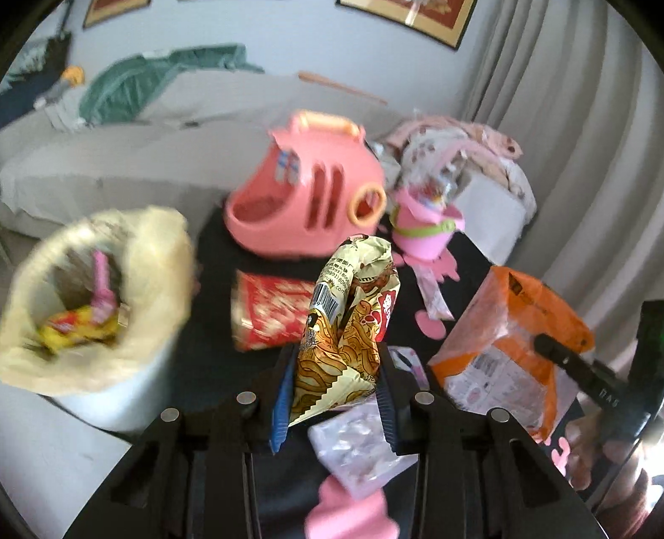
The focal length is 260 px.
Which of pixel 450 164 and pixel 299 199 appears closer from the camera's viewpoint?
pixel 299 199

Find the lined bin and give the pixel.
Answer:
[97, 315]

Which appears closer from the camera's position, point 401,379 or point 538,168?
point 401,379

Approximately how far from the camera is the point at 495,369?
0.601 ft

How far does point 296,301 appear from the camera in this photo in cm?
20.7

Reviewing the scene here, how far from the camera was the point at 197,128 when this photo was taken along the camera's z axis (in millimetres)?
910

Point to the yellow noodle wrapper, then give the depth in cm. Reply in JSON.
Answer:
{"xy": [350, 327], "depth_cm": 12.2}

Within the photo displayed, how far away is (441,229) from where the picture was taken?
34.8cm

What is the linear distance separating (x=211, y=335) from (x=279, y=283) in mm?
84

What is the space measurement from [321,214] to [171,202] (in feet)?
1.740

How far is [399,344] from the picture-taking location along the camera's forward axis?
26.7cm

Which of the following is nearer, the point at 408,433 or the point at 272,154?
the point at 408,433

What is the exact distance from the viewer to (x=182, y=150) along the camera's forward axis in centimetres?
71.4

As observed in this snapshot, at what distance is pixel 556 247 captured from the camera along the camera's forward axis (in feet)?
1.943

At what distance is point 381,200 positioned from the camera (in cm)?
31.4

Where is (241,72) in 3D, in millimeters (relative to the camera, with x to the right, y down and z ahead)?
(-419, -917, 887)

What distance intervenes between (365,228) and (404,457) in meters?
0.267

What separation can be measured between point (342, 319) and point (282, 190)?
1.069 feet

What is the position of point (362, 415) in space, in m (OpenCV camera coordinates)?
(0.025, 0.119, 0.186)

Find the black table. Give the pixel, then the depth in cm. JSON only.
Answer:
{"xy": [215, 374], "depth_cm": 19.1}
